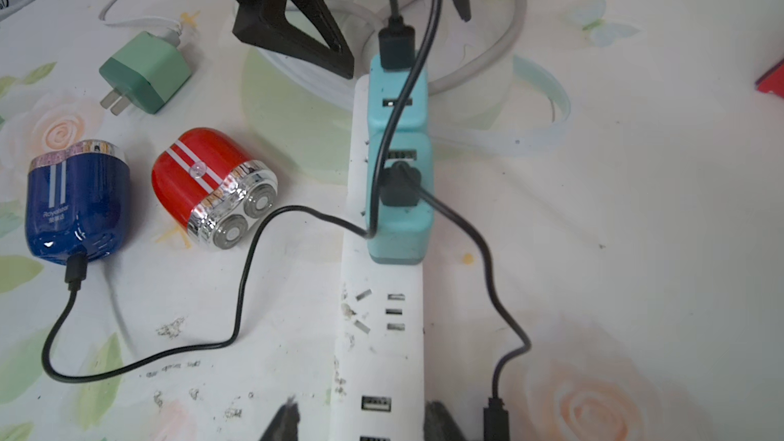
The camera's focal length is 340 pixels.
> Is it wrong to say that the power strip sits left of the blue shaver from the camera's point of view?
Yes
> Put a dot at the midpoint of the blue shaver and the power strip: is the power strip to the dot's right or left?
Right
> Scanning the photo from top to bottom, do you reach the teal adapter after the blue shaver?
No
